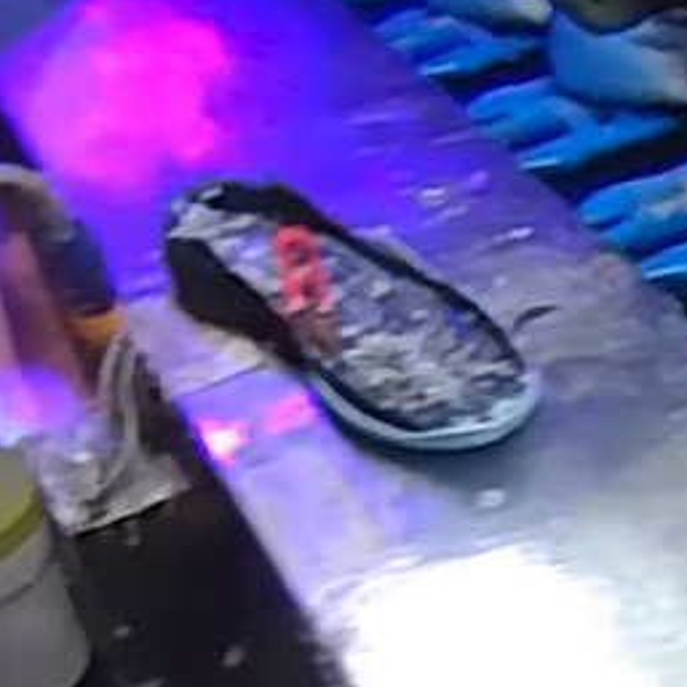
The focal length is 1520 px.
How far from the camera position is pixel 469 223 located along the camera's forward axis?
2.838ft

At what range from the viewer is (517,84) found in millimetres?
1037

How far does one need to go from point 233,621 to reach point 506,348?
21.9cm

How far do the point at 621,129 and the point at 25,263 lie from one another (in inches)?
18.50

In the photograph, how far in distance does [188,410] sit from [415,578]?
183 mm

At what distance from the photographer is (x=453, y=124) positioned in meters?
0.968

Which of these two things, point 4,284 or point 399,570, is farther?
point 4,284

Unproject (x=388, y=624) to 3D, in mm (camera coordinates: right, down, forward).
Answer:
(20, 120, 651)

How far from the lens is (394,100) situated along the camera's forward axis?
100.4 cm

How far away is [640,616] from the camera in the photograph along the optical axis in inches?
24.10

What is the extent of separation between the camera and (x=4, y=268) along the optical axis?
117.8cm

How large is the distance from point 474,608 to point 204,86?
484 millimetres

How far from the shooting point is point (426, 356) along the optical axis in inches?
29.52

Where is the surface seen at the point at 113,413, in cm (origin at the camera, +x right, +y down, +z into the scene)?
(-12.4, 3.8, 84.0)

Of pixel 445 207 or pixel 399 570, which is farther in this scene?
pixel 445 207

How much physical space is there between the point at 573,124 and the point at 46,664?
18.52 inches

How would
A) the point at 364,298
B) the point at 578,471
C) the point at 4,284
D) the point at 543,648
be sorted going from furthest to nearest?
the point at 4,284, the point at 364,298, the point at 578,471, the point at 543,648

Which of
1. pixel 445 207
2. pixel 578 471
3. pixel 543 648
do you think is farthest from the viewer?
pixel 445 207

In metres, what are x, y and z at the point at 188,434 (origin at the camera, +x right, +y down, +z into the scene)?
(-0.078, 0.046, 0.780)

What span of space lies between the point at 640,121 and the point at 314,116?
214 mm

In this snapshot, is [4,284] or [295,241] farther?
[4,284]

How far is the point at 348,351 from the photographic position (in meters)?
0.757

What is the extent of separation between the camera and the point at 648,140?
0.979 meters
